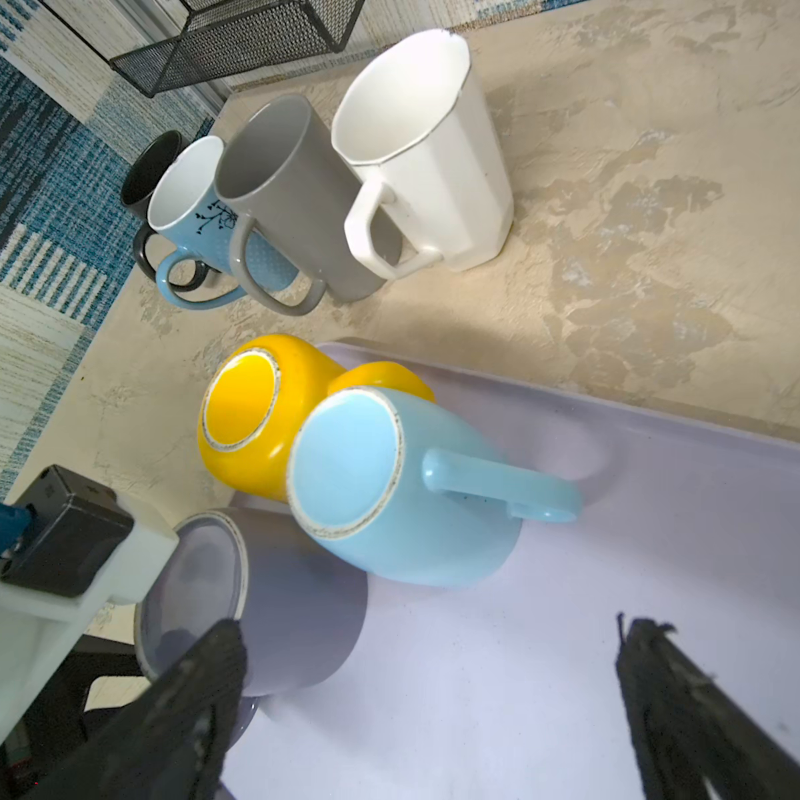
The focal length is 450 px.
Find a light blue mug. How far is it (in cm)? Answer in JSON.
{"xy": [406, 493], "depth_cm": 16.2}
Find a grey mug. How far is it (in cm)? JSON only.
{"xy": [286, 181], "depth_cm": 26.6}
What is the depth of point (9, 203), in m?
0.525
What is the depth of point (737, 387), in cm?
21.8
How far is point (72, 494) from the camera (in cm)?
16.0
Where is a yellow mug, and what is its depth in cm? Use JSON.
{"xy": [277, 376], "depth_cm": 21.8}
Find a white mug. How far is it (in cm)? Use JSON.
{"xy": [441, 171], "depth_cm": 23.3}
